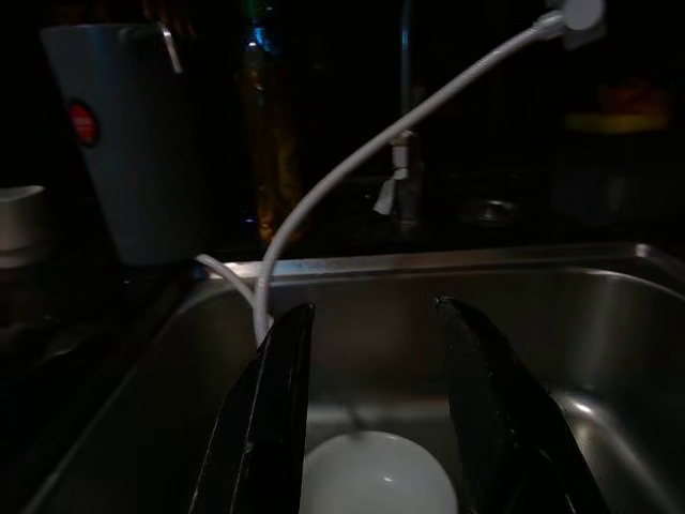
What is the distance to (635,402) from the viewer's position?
44.9 centimetres

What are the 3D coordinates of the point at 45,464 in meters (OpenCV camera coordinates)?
(-0.181, 0.131, 0.260)

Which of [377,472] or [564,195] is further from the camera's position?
[564,195]

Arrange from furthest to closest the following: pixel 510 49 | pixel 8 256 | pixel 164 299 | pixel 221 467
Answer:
pixel 8 256 > pixel 164 299 > pixel 510 49 > pixel 221 467

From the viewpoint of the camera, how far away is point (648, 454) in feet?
1.411

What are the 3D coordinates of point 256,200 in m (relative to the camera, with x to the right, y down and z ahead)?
(-0.102, -0.056, 0.504)

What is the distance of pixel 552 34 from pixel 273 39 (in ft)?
0.867

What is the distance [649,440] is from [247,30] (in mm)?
580

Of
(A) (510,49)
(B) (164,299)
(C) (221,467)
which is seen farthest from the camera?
(B) (164,299)

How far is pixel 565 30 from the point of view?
0.339 m

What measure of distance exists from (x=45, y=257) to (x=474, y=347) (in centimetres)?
57.9

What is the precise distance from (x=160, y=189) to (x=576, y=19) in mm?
399

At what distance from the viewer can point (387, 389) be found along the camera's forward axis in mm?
529

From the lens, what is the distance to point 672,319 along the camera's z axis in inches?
15.88

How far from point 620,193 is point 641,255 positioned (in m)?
0.072

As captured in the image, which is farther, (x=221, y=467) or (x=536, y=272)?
(x=536, y=272)

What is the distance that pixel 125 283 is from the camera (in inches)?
17.26

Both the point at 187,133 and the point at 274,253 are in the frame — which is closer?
the point at 274,253

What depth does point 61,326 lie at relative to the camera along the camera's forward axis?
0.354 metres

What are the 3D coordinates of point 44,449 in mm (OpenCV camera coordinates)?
(-183, 123, 262)

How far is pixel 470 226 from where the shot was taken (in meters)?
0.510

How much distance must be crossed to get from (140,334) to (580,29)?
438 mm

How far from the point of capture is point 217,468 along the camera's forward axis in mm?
60
